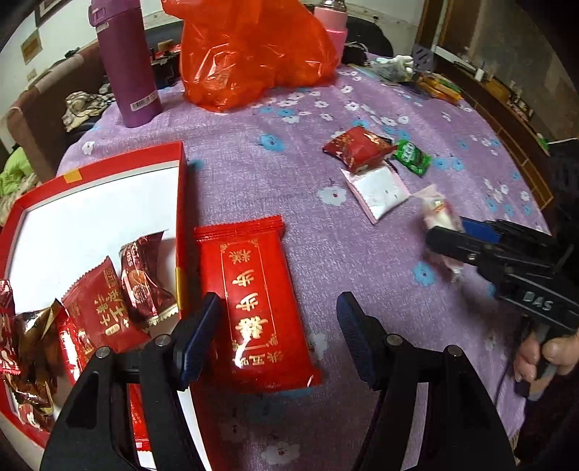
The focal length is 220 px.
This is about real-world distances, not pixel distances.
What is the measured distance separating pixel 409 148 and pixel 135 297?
11.19 inches

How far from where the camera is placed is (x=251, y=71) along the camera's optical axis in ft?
0.74

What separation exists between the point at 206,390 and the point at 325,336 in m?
0.08

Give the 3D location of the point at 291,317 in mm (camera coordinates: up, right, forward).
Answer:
(-45, 7, 121)

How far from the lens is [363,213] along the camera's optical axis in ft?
0.58

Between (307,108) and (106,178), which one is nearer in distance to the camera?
(106,178)

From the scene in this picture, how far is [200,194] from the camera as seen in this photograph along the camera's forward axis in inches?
6.97

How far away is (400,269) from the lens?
15.2 cm

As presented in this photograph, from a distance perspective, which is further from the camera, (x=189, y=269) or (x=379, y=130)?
(x=379, y=130)

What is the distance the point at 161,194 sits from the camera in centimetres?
17.1

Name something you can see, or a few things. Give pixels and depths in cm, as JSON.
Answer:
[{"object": "red box", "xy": [180, 188], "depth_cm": 15.2}, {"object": "flat red packet", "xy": [259, 308], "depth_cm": 12.1}]

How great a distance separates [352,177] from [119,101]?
305mm

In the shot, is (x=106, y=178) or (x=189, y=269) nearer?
(x=189, y=269)

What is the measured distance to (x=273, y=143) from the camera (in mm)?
213

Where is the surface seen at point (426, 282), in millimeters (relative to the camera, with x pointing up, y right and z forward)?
(-36, 117, 147)

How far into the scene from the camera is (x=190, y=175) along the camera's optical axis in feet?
0.61

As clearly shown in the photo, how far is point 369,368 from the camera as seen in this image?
2.56 inches

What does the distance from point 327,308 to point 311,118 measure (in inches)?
8.31
